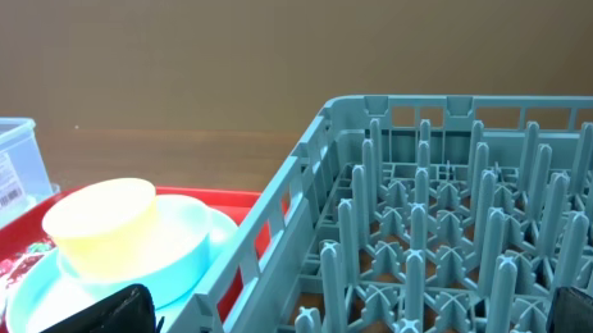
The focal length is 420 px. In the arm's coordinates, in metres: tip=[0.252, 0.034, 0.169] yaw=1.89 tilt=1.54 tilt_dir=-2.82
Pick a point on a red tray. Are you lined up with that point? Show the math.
Red tray: at (235, 201)
Where the gripper would land, going straight down: below the image
Offset right in the image ≈ -0.144 m
Offset up in the image ≈ 0.326 m
Image right, in the arm's axes = (cos(yaw), sin(yaw)) = (cos(1.89), sin(1.89)) = (-0.314, 0.949)
Image up, in the arm's axes = (-sin(yaw), cos(yaw)) = (-0.949, -0.314)
Move = offset right × image right + offset up × image up = -0.144 × (-0.314, 0.949) + 0.326 × (-0.949, -0.314) = (-0.264, -0.239) m
New position = tip + move = (0.252, 0.034) + (-0.264, -0.239) = (-0.012, -0.205) m
Distance to move = √((-0.264)² + (-0.239)²) = 0.356 m
Lined up (within 0.02 m)? 0.356 ≥ 0.02, so no
